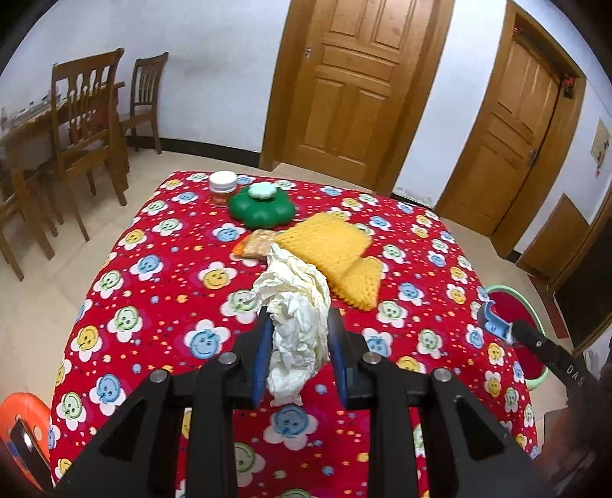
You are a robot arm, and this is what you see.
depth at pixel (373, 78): 1227 millimetres
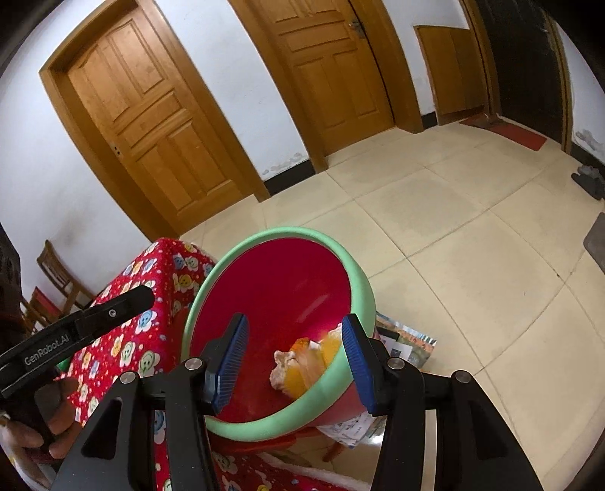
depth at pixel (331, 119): 1516 millimetres
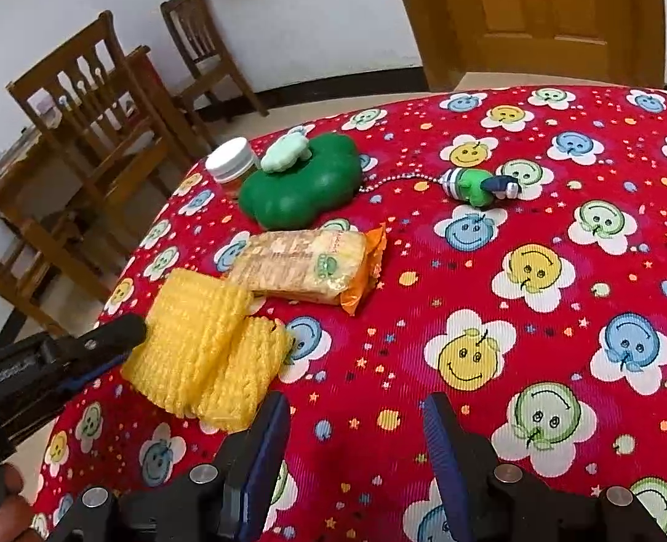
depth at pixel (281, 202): 242 millimetres
